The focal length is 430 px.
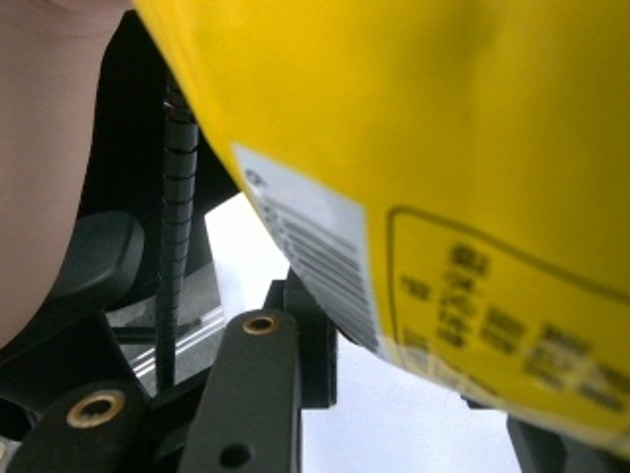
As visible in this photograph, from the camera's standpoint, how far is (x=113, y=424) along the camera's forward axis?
67 millimetres

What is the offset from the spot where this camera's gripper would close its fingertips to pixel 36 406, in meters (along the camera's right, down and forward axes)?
(-0.214, 0.114, 0.206)

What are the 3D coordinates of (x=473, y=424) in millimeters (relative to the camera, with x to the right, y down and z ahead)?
(71, 85, 186)

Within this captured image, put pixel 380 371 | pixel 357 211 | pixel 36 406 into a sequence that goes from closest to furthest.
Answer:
pixel 357 211 < pixel 380 371 < pixel 36 406

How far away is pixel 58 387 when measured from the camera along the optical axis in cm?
31.1

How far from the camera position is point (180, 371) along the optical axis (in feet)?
3.877

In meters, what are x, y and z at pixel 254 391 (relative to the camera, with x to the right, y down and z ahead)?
(-0.009, 0.025, 0.069)

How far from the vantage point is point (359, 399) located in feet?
0.729

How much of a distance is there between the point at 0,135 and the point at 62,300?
0.133m

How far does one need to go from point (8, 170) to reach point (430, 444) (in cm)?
20.7

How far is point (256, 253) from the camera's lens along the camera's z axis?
347 millimetres

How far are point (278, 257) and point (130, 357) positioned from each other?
1161mm

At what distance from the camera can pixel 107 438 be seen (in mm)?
64

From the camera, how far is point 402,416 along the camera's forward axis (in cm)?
20.5

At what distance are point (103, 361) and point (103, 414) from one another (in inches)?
11.34

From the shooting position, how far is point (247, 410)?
0.214 ft

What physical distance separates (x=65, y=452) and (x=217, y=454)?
0.071 feet

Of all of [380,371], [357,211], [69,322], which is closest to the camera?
[357,211]

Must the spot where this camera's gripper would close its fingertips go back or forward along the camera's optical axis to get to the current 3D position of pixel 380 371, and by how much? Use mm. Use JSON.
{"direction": "forward", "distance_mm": 115}

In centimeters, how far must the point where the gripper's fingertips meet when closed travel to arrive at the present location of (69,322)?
23.7

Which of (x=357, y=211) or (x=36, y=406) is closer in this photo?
(x=357, y=211)

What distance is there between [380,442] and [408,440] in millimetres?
14

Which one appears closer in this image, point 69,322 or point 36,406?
point 69,322

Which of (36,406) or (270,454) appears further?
(36,406)

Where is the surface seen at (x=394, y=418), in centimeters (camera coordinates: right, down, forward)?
(3.9, 8.9, 20.6)

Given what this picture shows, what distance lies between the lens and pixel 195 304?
1.334m
